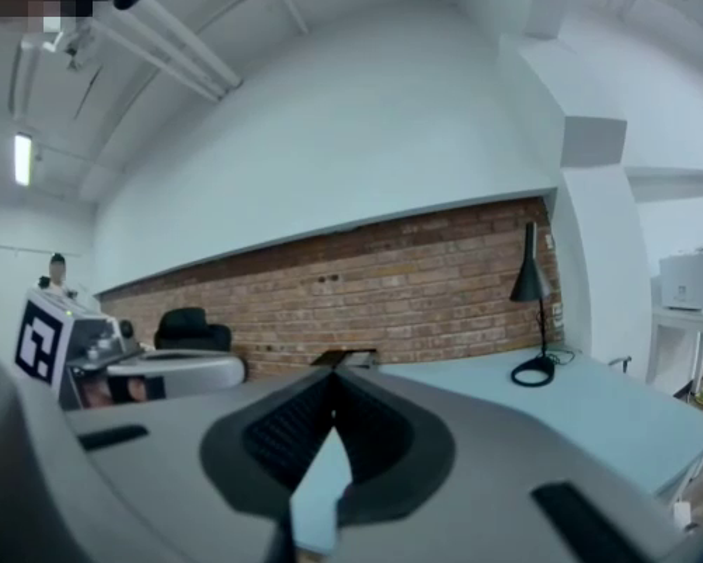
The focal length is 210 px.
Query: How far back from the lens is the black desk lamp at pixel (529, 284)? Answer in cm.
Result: I'd estimate 55.0 cm.
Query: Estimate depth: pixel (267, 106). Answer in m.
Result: 0.985 m, roughly.
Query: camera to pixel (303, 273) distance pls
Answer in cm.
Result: Estimated at 106.3 cm.
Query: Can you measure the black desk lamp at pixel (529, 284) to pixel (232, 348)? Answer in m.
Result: ~1.526 m
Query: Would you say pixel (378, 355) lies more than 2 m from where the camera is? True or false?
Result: False
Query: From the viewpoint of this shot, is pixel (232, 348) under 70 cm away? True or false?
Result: False
